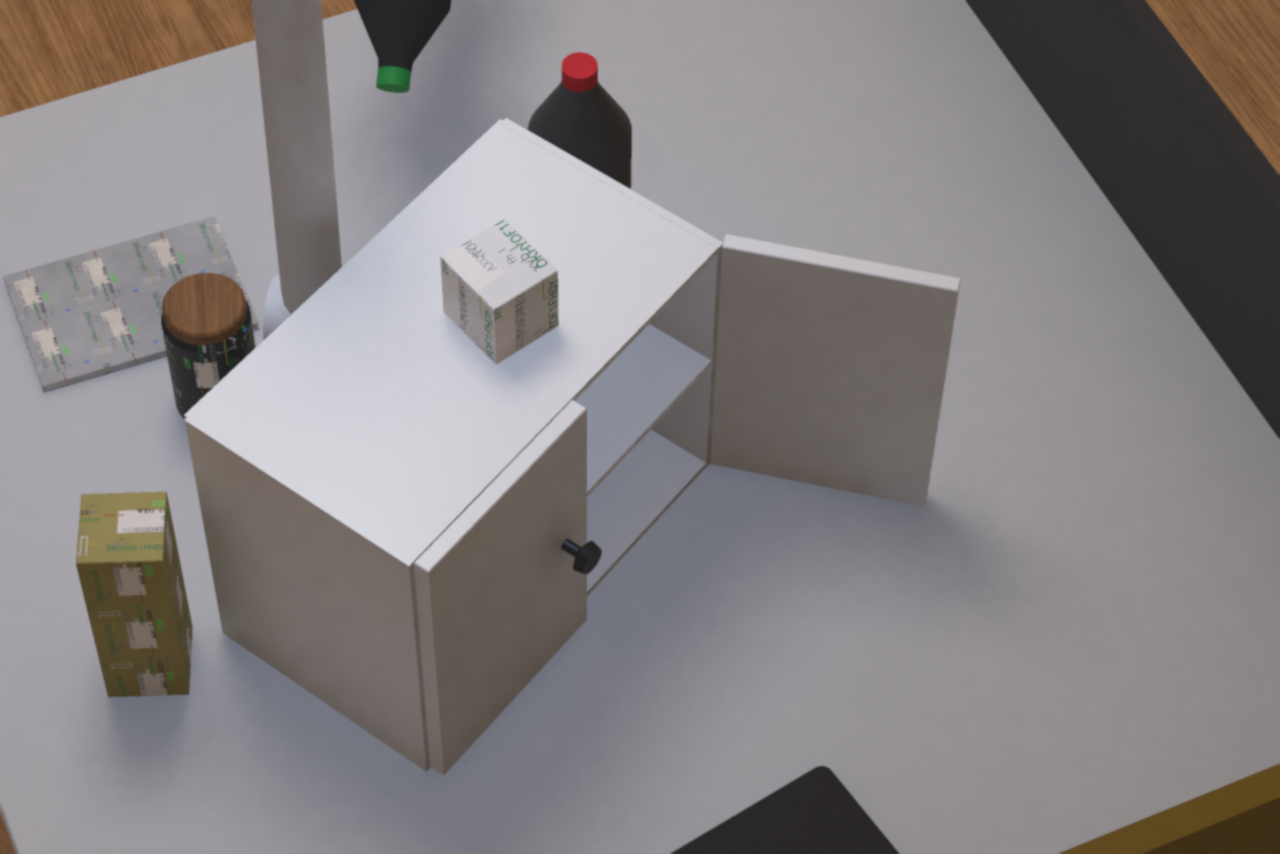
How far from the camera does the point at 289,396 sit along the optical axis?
2267 millimetres

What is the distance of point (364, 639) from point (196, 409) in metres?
0.222

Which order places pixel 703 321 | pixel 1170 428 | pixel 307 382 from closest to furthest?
pixel 307 382 → pixel 703 321 → pixel 1170 428

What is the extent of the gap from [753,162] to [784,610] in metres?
0.503

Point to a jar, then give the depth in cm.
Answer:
(204, 334), 250.6 cm

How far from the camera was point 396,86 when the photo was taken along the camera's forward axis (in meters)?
2.668

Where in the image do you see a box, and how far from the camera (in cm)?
(500,291), 224.5 cm

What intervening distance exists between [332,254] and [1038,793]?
0.712 m

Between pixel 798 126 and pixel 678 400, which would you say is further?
pixel 798 126

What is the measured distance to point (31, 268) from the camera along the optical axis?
270.8 centimetres

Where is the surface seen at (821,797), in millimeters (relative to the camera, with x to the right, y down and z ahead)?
(145, 295, 2387)

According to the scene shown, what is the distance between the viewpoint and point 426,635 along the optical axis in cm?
224.7

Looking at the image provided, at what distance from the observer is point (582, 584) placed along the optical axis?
2446mm

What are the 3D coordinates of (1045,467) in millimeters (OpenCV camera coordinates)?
(352, 35, 2601)

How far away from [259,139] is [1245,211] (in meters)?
0.919

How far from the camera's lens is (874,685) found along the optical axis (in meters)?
2.465

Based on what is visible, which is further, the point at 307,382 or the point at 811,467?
the point at 811,467

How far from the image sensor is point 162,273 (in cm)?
270.7

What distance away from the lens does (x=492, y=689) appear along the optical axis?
2.398 metres
